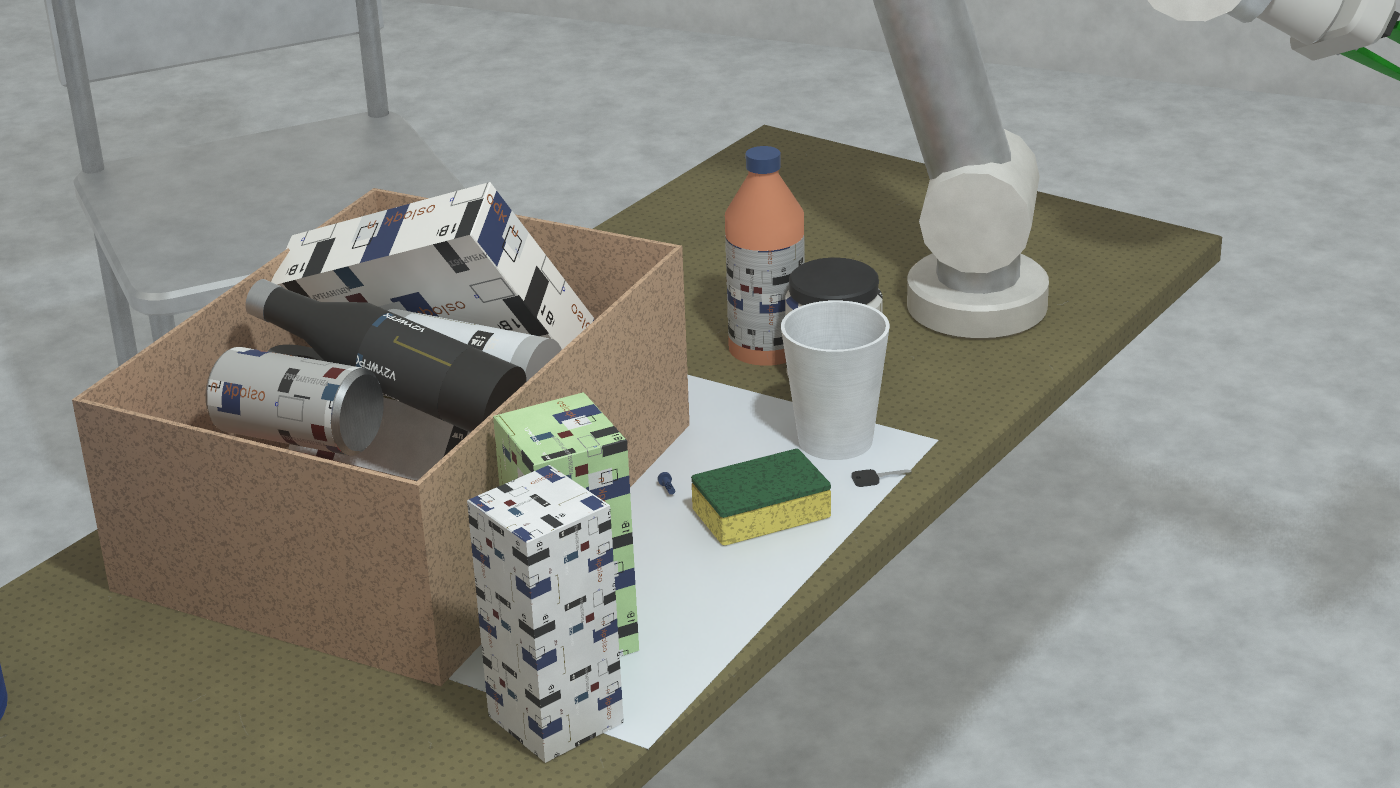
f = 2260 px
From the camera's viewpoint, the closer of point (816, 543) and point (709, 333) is point (816, 543).
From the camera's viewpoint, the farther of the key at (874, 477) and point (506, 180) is point (506, 180).
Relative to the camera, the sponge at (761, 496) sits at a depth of 1.77 m.
